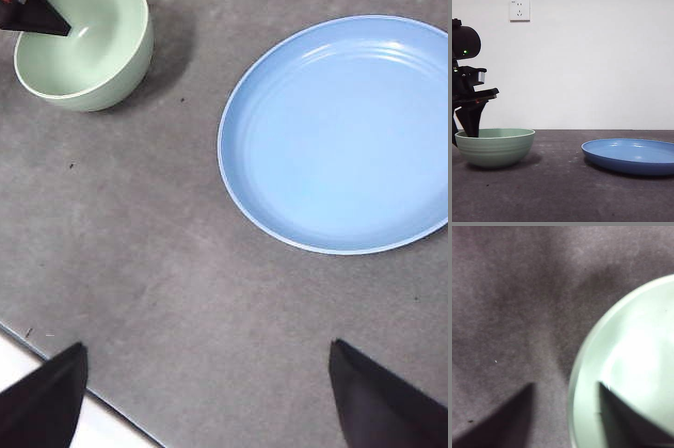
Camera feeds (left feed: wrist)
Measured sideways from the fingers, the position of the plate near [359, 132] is 117 mm to the right.
